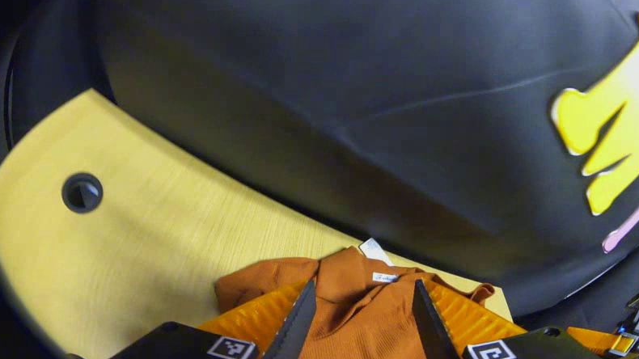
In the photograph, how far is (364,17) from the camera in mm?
160

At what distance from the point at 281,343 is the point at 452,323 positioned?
0.221 feet

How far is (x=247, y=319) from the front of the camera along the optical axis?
92 millimetres

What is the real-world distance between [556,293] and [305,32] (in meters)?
0.992

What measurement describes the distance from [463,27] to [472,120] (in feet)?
0.334

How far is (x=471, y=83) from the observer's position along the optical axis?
0.180 m

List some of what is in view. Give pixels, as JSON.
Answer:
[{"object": "wooden table", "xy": [124, 245]}, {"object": "orange garment", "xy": [352, 350]}, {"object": "dark round grommet", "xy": [82, 192]}]

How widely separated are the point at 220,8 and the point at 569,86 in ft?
1.131

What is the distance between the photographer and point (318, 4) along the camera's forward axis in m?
0.158

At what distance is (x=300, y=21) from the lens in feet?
0.566

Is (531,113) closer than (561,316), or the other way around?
(531,113)

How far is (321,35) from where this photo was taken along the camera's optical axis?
18.0 centimetres

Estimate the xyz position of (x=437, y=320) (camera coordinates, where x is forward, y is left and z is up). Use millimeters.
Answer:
(83, -45, -66)

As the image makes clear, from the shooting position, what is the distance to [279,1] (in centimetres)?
16.0

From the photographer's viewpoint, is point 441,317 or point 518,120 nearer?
point 441,317

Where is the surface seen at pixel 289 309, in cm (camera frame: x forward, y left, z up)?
(10.4, 1.7, -6.6)

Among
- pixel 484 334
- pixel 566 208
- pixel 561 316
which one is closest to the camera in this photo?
pixel 484 334

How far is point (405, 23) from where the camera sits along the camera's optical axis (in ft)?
0.513
